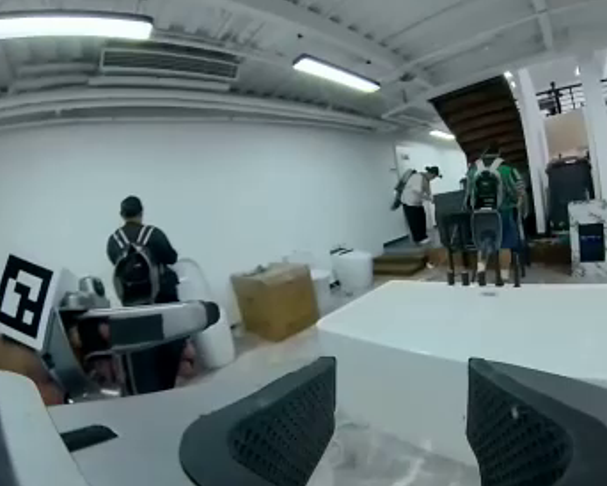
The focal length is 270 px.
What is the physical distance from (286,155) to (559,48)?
3834 mm

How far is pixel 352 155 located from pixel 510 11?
10.520ft

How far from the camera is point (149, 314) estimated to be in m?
0.203

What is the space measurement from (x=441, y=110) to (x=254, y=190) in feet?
10.679

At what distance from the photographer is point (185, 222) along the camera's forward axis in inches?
119.72

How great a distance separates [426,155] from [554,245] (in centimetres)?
427.5

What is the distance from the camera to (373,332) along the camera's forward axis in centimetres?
114.0

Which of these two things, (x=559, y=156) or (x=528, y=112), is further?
(x=559, y=156)

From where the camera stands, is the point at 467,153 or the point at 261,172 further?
the point at 467,153

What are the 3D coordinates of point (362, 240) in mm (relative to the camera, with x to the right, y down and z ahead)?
(1007, -42, 4550)

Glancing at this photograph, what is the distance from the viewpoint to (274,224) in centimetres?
364.5

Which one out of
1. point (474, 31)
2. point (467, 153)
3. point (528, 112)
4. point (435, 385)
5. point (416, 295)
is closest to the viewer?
point (435, 385)

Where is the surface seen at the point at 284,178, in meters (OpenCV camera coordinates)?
(-0.277, -0.888, 3.763)

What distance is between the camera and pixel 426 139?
582.0 cm

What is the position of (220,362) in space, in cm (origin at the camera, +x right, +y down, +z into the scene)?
(-79.1, 107.5, 245.0)

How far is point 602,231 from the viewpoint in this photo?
156.7 centimetres

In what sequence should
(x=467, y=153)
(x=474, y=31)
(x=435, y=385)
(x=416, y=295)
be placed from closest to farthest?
(x=435, y=385)
(x=416, y=295)
(x=474, y=31)
(x=467, y=153)

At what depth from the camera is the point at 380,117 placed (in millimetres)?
4348

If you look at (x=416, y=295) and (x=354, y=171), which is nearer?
(x=416, y=295)

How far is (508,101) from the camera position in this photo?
9.778 feet

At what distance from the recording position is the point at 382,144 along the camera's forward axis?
4972 millimetres

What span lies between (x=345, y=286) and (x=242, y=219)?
1721mm

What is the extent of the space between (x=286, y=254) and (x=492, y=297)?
285.2 centimetres
